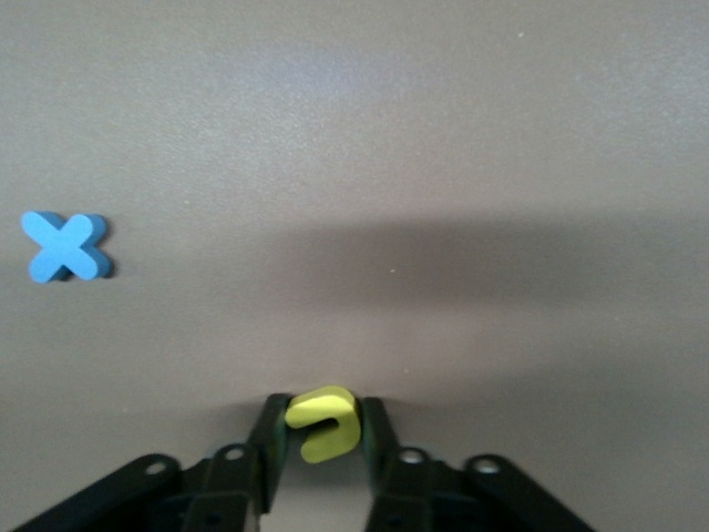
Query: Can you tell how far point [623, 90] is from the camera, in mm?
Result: About 133 mm
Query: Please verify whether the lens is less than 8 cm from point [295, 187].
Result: No
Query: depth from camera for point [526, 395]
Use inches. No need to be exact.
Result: About 6 in
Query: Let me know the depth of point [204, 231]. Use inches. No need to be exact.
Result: About 6 in
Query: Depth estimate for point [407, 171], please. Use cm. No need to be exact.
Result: About 14 cm
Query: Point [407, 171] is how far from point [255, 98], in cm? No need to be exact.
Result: About 5 cm
